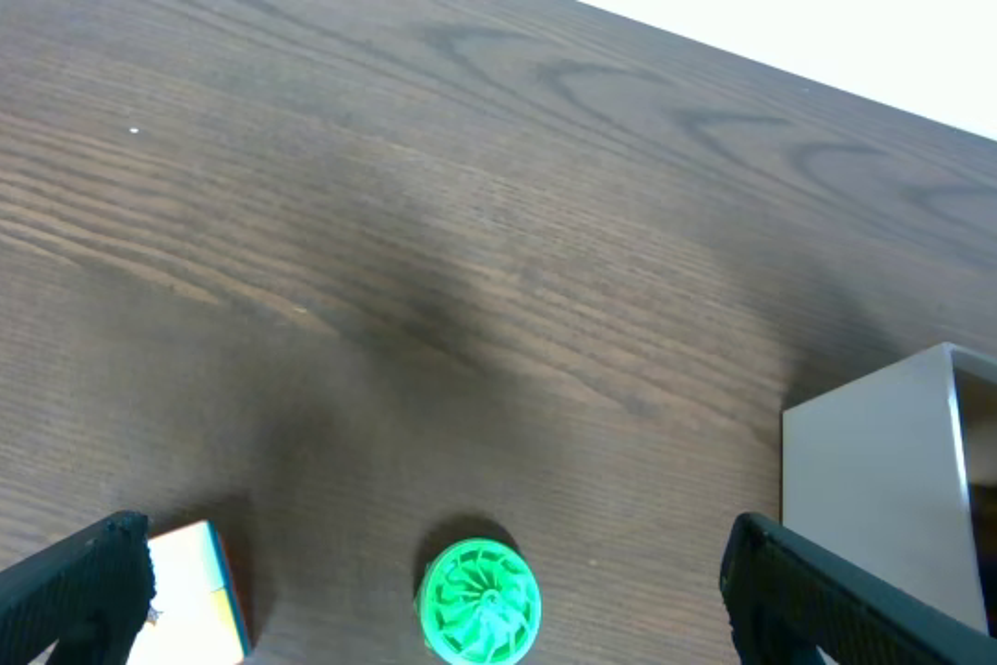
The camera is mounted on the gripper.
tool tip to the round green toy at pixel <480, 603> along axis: 4.1in.
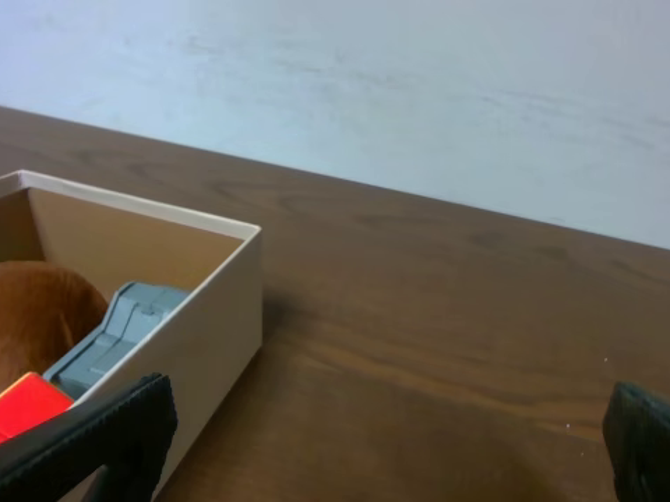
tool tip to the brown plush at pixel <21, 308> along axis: 4.7in.
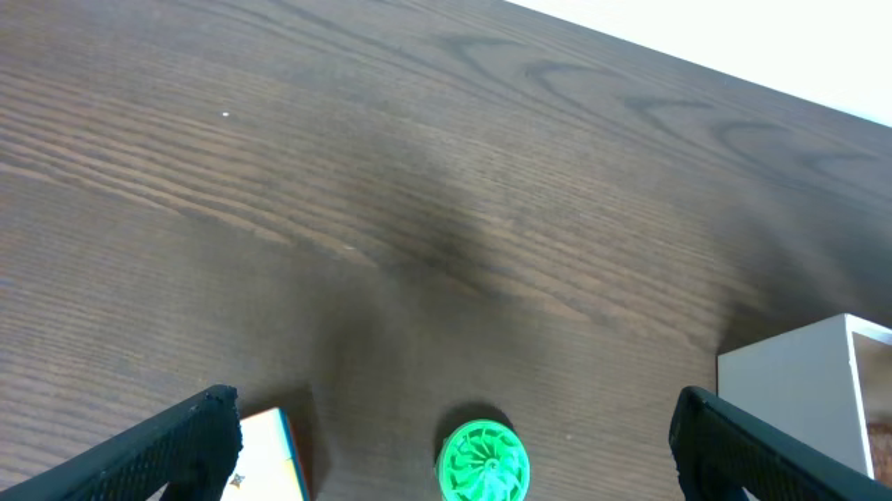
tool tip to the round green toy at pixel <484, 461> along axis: 4.1in.
